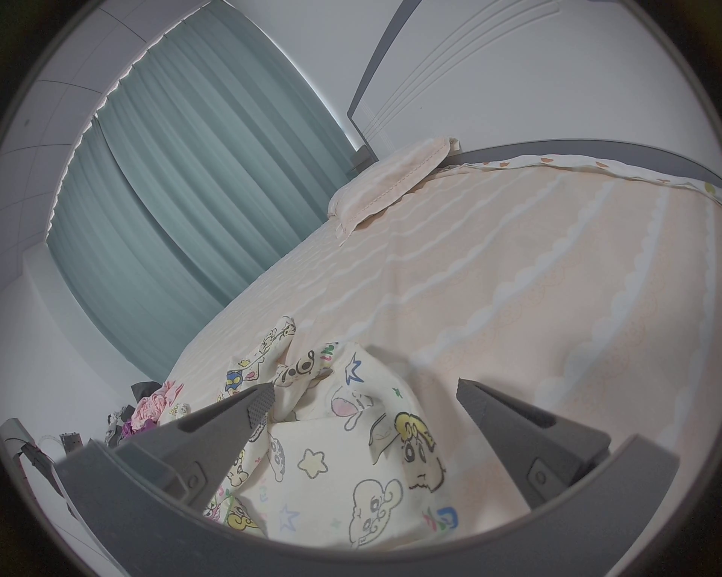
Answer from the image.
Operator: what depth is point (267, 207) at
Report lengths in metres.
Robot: 1.248 m
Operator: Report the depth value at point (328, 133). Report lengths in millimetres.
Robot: 1161 mm
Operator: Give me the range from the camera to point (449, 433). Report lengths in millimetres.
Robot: 91 mm
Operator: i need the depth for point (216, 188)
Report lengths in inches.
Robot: 42.7 in
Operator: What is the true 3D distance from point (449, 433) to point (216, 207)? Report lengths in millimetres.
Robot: 1648 mm
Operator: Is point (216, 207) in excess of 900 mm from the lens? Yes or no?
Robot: yes
